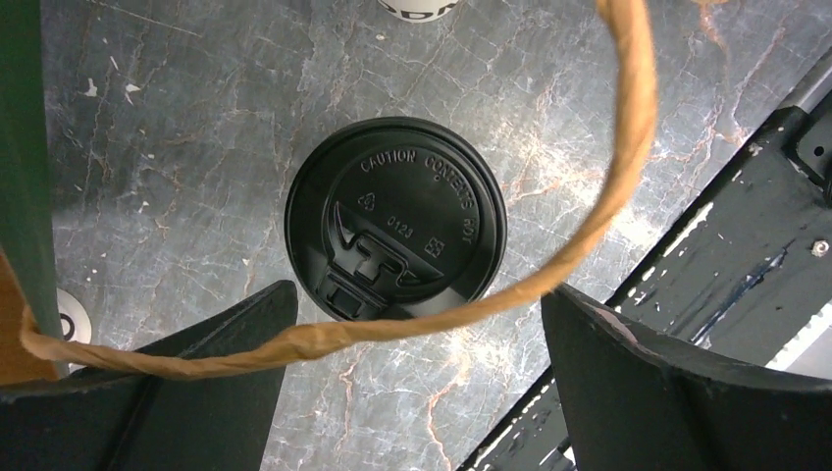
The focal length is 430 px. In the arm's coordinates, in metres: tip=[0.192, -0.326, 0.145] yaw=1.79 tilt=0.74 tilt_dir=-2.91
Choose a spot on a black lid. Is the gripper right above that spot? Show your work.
Black lid: at (396, 208)
Where the gripper would land: (418, 279)
Error right in the picture ≈ -0.008 m
Error up in the picture ≈ 0.027 m
Picture right, in the arm's axes = (cos(yaw), sin(yaw)) = (cos(1.79), sin(1.79)) = (-0.217, 0.976)
Picture up, in the arm's axes = (-sin(yaw), cos(yaw)) = (-0.976, -0.217)
Move = error right × picture right + error up × picture up = -0.008 × (-0.217, 0.976) + 0.027 × (-0.976, -0.217) = (-0.025, -0.014) m
Goal = tip + move = (0.192, -0.326) + (-0.025, -0.014) = (0.167, -0.340) m
Distance to move = √((-0.025)² + (-0.014)²) = 0.029 m
Lined up (within 0.02 m)? 0.029 ≥ 0.02, so no
